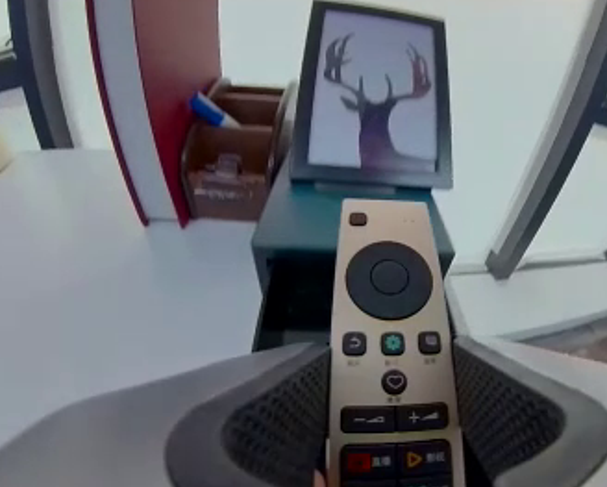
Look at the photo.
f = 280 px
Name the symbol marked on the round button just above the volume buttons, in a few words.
a heart outline
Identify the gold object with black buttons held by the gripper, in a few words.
a remote control
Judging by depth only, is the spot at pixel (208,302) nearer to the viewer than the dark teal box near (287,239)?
Nope
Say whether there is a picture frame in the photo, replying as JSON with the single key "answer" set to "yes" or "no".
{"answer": "yes"}
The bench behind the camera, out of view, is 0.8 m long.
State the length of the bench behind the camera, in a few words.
0.8 m
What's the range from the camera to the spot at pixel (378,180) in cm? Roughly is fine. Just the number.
24
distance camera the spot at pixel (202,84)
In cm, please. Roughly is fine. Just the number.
30
